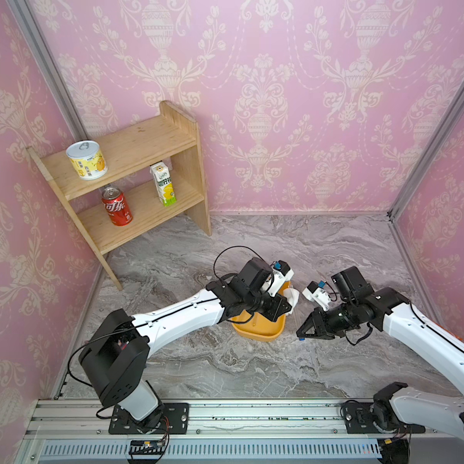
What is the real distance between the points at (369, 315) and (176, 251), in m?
0.745
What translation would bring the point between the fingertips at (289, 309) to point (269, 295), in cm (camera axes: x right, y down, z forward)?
-6.3, -5.4, -7.5
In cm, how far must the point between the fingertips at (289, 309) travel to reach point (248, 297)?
18.2
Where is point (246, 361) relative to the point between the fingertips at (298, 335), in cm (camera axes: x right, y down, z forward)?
-13.6, 10.8, 9.0
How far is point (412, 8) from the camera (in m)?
0.713
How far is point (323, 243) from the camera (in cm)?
113.7
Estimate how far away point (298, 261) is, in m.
1.072
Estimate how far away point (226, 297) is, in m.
0.597
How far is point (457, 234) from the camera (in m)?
0.930
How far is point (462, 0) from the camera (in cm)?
70.5
